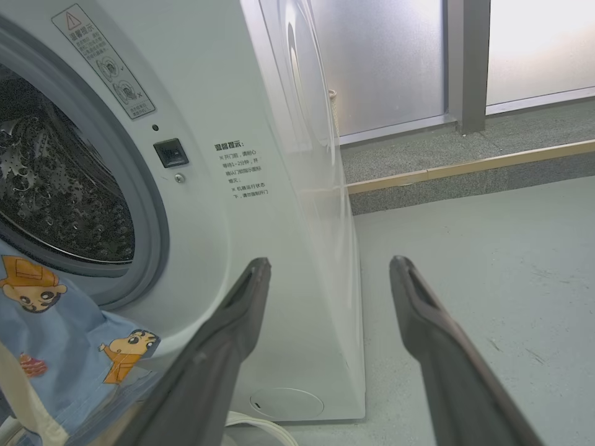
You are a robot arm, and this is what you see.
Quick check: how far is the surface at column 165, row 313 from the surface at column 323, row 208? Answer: Approximately 23.4 centimeters.
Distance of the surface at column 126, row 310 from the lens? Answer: Approximately 40.0 centimeters.
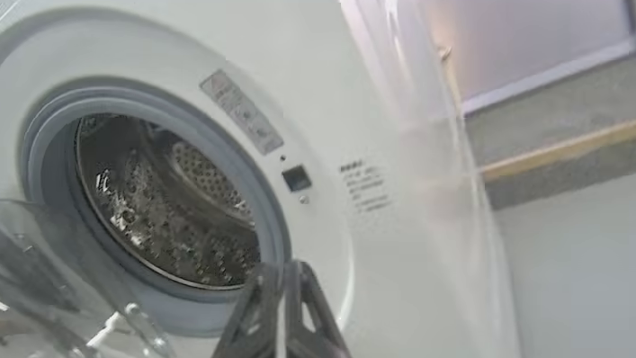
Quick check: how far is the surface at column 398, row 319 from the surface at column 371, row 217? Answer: Approximately 12.0 centimeters.
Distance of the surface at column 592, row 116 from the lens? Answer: Approximately 99.9 centimeters.
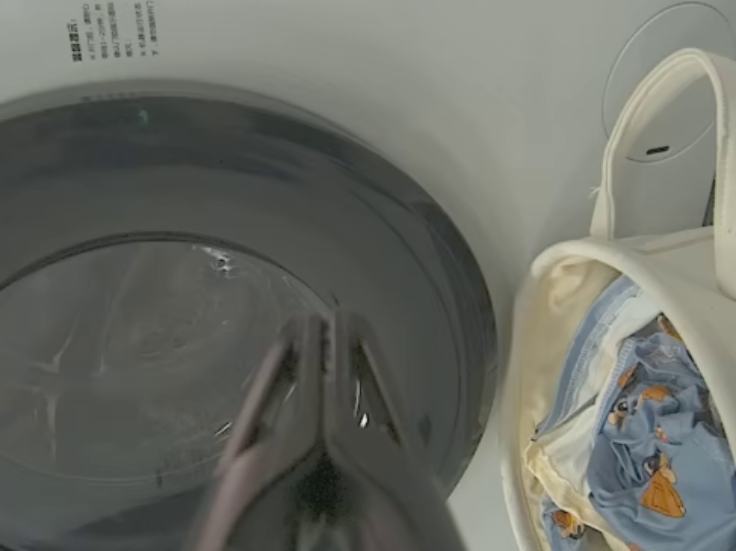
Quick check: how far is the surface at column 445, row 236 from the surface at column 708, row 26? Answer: Approximately 23.7 centimeters.
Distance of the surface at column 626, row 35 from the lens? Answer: Approximately 48.6 centimeters.
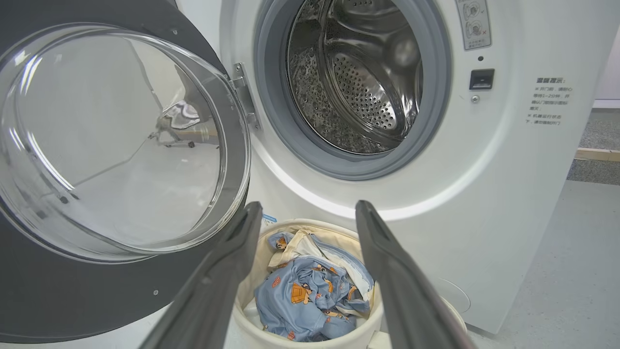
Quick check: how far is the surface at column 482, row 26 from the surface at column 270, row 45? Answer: Approximately 31.0 centimeters.
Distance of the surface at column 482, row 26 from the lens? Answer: Approximately 23.1 centimeters.
